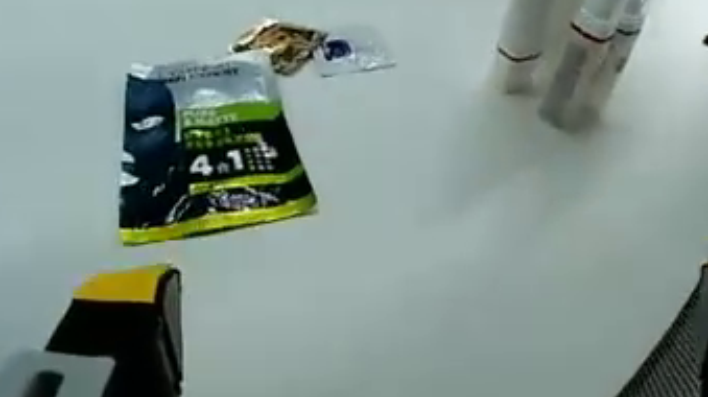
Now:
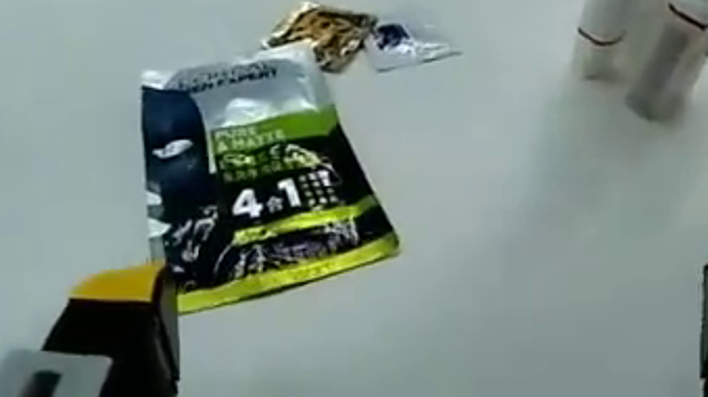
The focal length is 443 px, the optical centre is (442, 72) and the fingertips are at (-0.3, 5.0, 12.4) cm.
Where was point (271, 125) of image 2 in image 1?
[228, 110]
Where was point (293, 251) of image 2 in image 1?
[232, 202]
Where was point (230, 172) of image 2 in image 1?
[191, 142]
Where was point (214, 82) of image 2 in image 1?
[186, 76]
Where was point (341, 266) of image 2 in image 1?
[270, 217]
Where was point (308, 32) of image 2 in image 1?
[267, 42]
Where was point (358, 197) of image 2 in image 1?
[289, 167]
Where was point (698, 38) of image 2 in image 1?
[598, 52]
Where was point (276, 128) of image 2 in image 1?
[232, 112]
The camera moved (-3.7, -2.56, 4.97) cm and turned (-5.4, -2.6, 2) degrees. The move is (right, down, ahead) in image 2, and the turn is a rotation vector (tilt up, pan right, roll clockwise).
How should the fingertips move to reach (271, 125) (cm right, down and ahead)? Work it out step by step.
In image 1: (228, 110)
Lens distortion: significant, but it mostly cancels in the depth
Without the rotation = (228, 110) rotated by (5.4, 2.6, -2) degrees = (254, 75)
Parallax in y = 75 − 125 = -50 px
Pixels from centre = 75 − 72 = 3 px
Depth = (focal length × move down − pixels from centre × move ahead) ÷ parallax = (443 × (-2.56) − 3 × 4.97) ÷ (-50) = (-1134.08 − 14.91) ÷ (-50) = -1148.99 ÷ (-50) = 23.0 cm
Right of the camera ≈ -9.4 cm
Down from the camera ≈ 2.9 cm
From the fingertips = (right, down, depth) − fingertips = (-9.4, 2.9, 23.0) − (-0.3, 5.0, 12.4) = (-9.1, -2.1, 10.6) cm
Between the fingers? no
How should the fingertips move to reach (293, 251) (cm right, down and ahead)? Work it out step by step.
In image 1: (232, 202)
Lens distortion: significant, but it mostly cancels in the depth
Without the rotation = (232, 202) rotated by (5.4, 2.6, -2) degrees = (264, 162)
Parallax in y = 162 − 251 = -89 px
Pixels from centre = 162 − 72 = 90 px
Depth = (focal length × move down − pixels from centre × move ahead) ÷ parallax = (443 × (-2.56) − 90 × 4.97) ÷ (-89) = (-1134.08 − 447.3) ÷ (-89) = -1581.38 ÷ (-89) = 17.8 cm
Right of the camera ≈ -6.7 cm
Down from the camera ≈ 8.0 cm
From the fingertips = (right, down, depth) − fingertips = (-6.7, 8.0, 17.8) − (-0.3, 5.0, 12.4) = (-6.4, 3.0, 5.4) cm
Between the fingers? no
